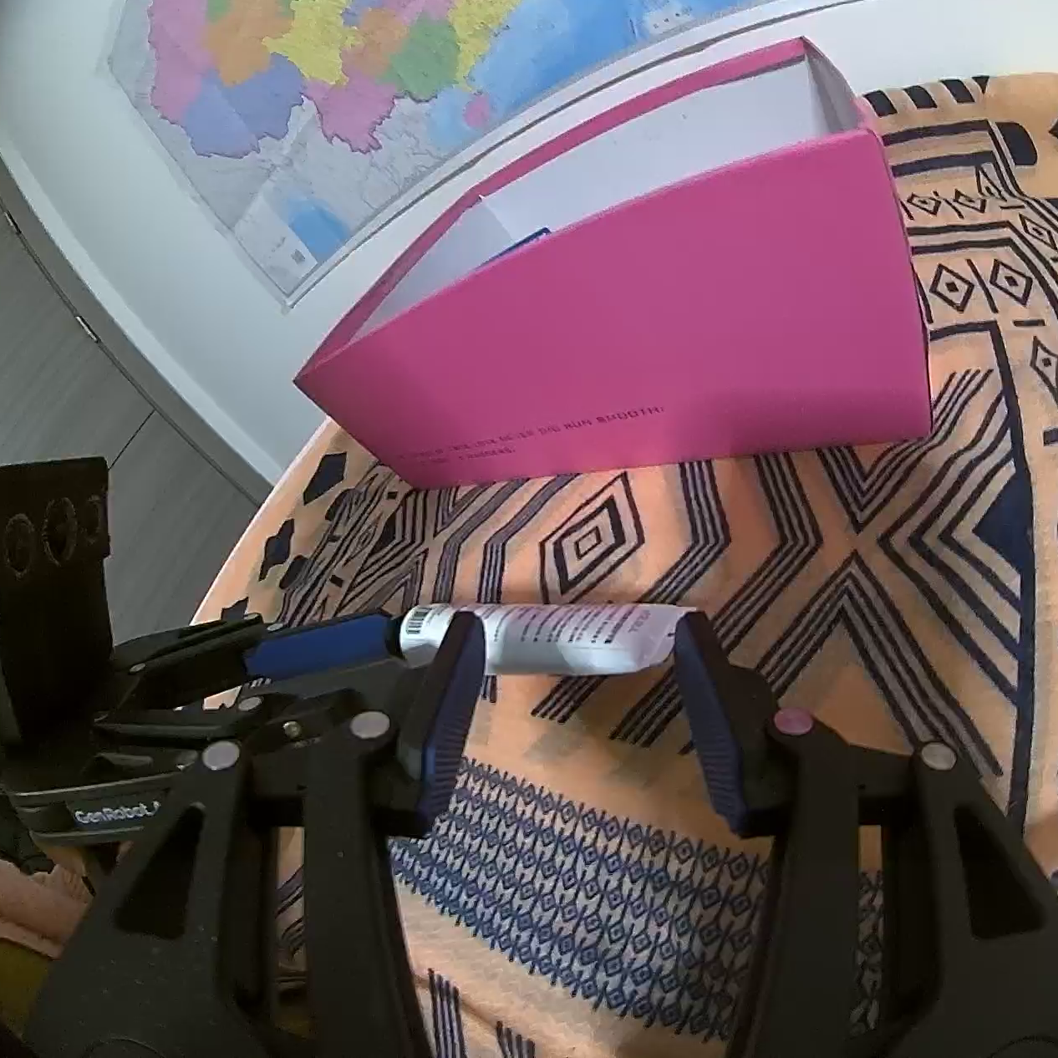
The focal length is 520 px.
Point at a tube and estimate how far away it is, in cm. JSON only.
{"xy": [571, 635], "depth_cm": 13.4}
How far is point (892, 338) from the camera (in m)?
0.120
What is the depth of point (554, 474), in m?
0.243
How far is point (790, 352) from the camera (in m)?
0.139
